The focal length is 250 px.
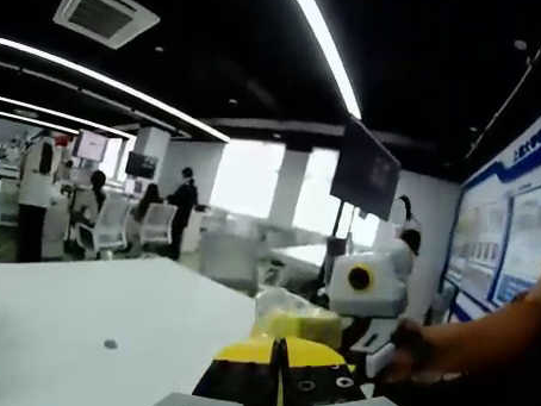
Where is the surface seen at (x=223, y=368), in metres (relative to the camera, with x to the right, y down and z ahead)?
(-0.017, 0.058, 0.074)

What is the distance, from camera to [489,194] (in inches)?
92.48

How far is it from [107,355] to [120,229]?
2.438m

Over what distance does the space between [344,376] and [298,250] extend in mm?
2845

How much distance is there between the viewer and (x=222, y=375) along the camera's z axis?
69mm

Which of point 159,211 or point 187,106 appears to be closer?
point 159,211

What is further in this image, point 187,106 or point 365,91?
point 187,106

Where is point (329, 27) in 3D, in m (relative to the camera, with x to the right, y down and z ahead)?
(0.409, -1.286, 1.483)

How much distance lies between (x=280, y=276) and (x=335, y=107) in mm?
2617

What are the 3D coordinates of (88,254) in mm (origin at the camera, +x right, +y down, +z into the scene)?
(-2174, 564, 2396)

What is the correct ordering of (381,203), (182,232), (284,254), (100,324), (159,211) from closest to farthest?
(100,324)
(381,203)
(284,254)
(159,211)
(182,232)

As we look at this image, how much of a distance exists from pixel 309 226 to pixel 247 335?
4401 millimetres

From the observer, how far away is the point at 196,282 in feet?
3.551

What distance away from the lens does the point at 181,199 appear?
366.6 centimetres

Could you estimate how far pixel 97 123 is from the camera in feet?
17.484

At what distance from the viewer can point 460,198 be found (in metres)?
3.661

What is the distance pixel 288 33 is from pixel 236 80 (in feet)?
4.481

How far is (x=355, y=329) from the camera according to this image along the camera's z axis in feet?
0.727

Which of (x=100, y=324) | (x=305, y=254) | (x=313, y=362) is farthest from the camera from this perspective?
(x=305, y=254)

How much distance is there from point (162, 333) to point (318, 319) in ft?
2.084

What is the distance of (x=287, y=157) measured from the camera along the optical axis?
5.456 meters

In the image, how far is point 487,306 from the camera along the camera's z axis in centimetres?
159.7

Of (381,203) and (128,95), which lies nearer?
(381,203)
